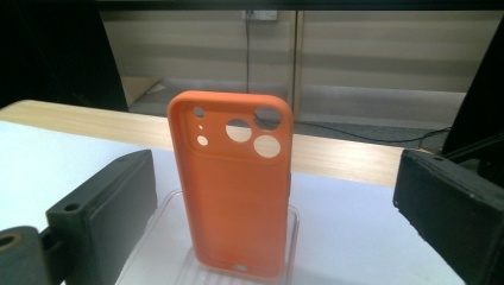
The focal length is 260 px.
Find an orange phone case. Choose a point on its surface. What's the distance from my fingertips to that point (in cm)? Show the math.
Where the fingertips would meet: at (272, 157), depth ≈ 11.2 cm
Orange phone case: at (235, 181), depth ≈ 17.6 cm
Forward = object depth - fingertip depth = 17.6 - 11.2 = 6.4 cm
Right of the fingertips ≈ -1.9 cm
Down from the fingertips ≈ 2.0 cm
Total distance = √(forward² + right² + down²) = √(6.4² + (-1.9)² + 2.0²) = 7.0 cm
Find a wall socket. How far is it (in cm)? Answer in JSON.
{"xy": [259, 14], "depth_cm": 124.0}
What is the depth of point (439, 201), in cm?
7.3
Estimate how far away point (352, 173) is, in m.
0.33
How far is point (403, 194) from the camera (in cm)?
8.8
